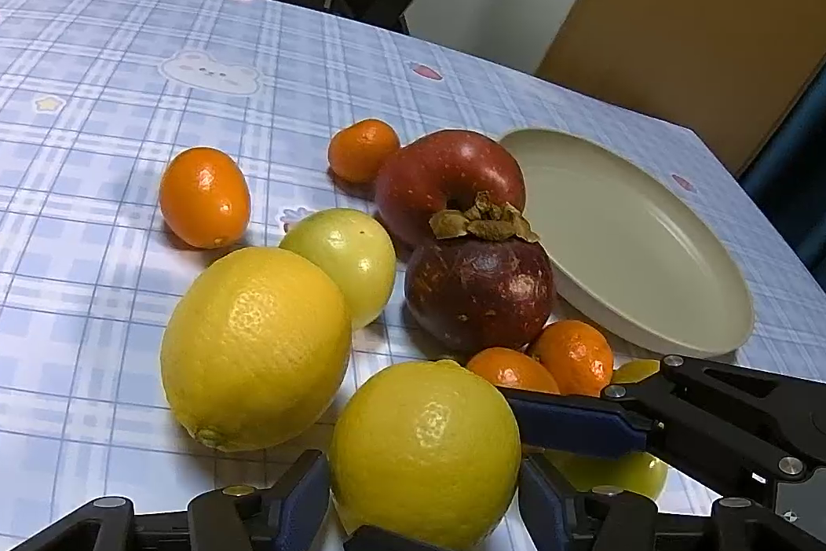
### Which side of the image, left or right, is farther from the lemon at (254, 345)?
right

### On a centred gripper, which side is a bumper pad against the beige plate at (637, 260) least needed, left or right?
left

